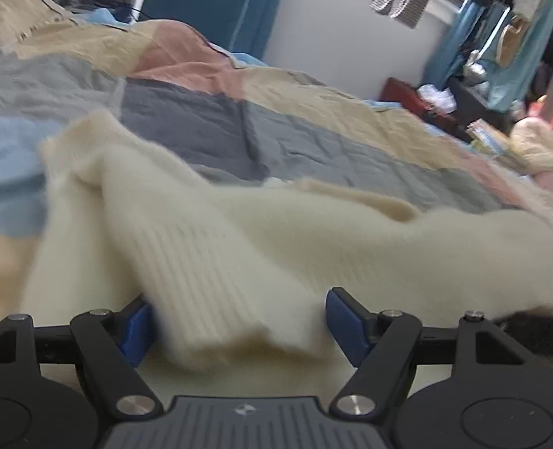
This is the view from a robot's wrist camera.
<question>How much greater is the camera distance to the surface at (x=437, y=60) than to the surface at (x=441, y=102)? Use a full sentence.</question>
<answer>Along the optical axis, the surface at (x=437, y=60) is offset behind the surface at (x=441, y=102) by 0.30 metres.</answer>
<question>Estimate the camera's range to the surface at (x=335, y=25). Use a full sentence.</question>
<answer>The surface at (x=335, y=25) has a depth from the camera of 2.15 metres.</answer>
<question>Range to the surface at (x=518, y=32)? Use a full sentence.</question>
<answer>The estimated depth of the surface at (x=518, y=32) from the camera is 1.24 metres.</answer>
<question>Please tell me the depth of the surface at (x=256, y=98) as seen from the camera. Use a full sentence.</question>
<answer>Seen from the camera, the surface at (x=256, y=98) lies at a depth of 0.54 metres.</answer>
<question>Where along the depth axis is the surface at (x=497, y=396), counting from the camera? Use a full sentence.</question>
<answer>The range from the camera to the surface at (x=497, y=396) is 0.06 metres.</answer>
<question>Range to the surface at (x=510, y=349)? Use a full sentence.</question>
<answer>The photo places the surface at (x=510, y=349) at a depth of 0.08 metres.</answer>
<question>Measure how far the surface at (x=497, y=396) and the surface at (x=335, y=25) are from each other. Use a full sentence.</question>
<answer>The distance of the surface at (x=497, y=396) from the surface at (x=335, y=25) is about 2.48 metres.</answer>
